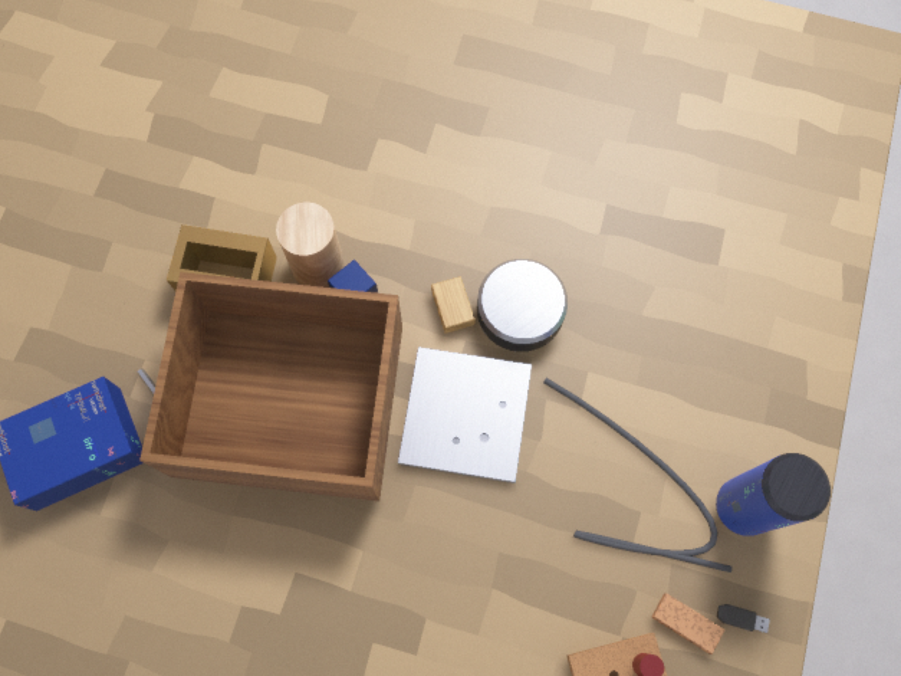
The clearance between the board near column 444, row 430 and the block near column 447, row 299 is 2 cm.
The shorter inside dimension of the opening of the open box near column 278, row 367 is 15 cm.
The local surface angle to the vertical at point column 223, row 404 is 90°.
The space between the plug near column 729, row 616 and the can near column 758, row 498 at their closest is 6 cm.
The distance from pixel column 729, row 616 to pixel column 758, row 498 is 14 cm.
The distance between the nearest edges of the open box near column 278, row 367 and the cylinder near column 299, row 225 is 3 cm.
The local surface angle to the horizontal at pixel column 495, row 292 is 0°.
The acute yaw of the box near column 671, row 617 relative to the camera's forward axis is 59°.
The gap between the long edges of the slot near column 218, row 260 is 3 cm.
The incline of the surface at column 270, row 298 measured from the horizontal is 90°.
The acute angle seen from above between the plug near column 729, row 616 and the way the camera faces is 76°.
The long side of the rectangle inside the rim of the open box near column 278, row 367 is 18 cm.
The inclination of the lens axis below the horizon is 73°.
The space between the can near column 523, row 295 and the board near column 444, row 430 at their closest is 1 cm.
